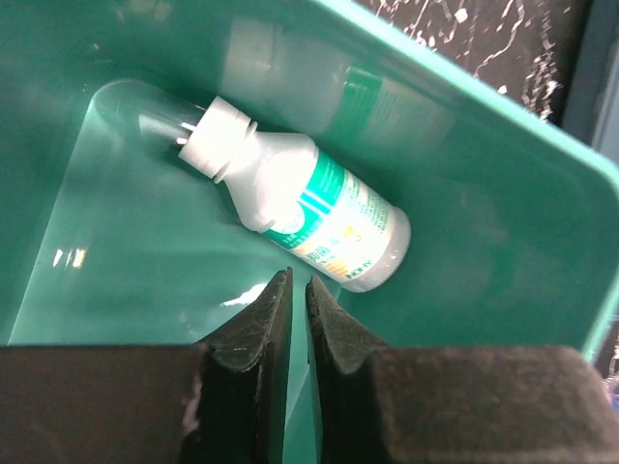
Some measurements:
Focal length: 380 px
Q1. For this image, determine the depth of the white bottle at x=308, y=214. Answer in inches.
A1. It's roughly 5.8 in from the lens.

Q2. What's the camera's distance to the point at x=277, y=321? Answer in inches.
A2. 3.8 in or so.

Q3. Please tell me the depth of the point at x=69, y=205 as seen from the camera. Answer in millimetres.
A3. Around 161 mm.

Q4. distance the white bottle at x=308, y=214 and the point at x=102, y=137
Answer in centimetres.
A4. roughly 9.5 cm

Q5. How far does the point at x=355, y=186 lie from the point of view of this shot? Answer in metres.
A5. It's about 0.156 m away.

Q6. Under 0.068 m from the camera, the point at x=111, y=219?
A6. no

